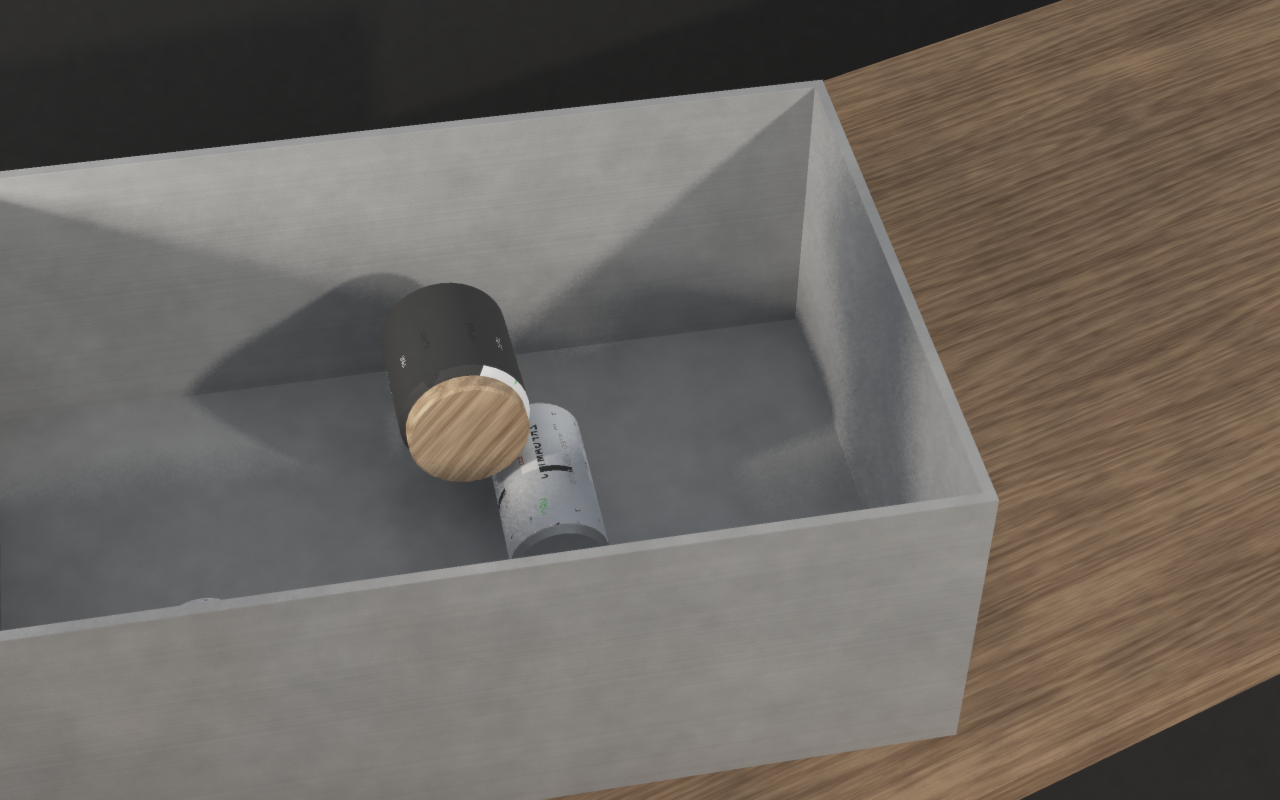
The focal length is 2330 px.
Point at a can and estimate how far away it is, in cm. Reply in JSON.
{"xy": [549, 490], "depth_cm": 153.6}
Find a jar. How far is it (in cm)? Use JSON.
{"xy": [455, 382], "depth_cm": 150.7}
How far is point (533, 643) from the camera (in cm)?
133.7
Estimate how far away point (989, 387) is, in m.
1.710
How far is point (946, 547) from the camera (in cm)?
135.1
